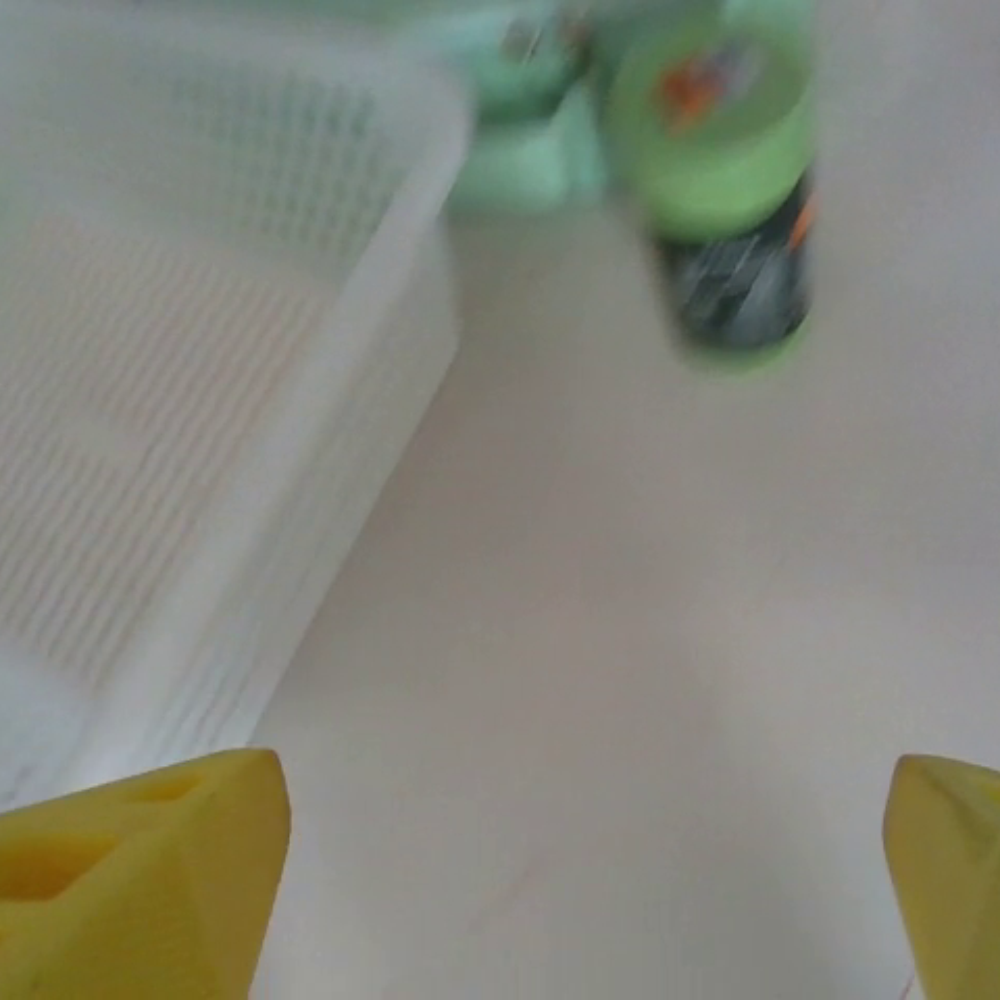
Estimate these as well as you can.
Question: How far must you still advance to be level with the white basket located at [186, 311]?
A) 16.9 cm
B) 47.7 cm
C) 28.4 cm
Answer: C)

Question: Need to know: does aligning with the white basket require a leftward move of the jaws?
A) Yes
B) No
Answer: A)

